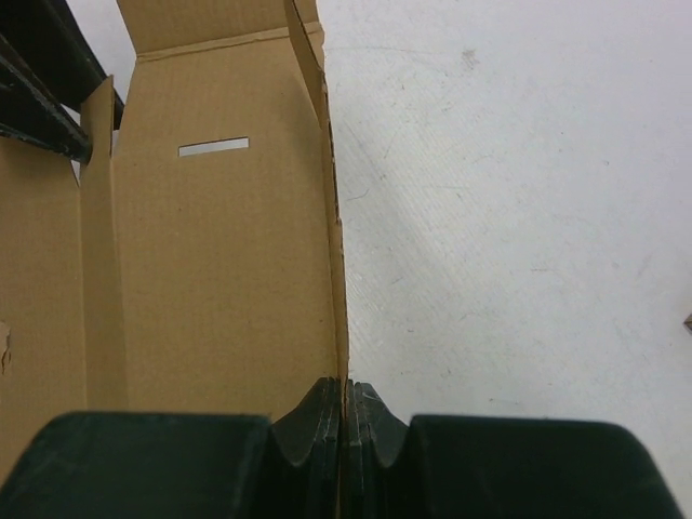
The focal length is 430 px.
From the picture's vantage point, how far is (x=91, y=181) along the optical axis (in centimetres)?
19.1

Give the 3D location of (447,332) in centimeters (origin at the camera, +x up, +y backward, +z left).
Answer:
(-5.1, -29.2, -7.1)

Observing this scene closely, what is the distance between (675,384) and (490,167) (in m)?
0.20

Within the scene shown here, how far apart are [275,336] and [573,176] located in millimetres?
281

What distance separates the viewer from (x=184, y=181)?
0.558 ft

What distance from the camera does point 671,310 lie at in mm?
308

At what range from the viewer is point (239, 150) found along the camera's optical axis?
0.17 metres

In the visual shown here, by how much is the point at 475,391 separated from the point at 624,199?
0.628ft

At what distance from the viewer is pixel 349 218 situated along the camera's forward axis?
30.5 centimetres

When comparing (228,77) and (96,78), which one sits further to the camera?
(96,78)

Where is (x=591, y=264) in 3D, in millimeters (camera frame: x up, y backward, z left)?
(-5, -312, -183)

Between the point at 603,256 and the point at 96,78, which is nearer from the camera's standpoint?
the point at 96,78

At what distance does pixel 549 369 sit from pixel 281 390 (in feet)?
0.71

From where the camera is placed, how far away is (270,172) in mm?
165

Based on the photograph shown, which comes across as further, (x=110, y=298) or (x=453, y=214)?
(x=453, y=214)

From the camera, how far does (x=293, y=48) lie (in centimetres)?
17.9

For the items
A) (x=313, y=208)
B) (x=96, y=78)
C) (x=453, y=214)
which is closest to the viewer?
(x=313, y=208)

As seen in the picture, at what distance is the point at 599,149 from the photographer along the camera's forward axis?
13.17 inches

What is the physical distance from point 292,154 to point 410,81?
0.690ft

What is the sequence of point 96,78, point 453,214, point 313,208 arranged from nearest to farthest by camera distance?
1. point 313,208
2. point 96,78
3. point 453,214

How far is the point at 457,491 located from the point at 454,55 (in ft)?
1.22

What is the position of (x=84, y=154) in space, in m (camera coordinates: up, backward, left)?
(0.046, -0.184, 0.113)

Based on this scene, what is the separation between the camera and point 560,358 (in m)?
0.29
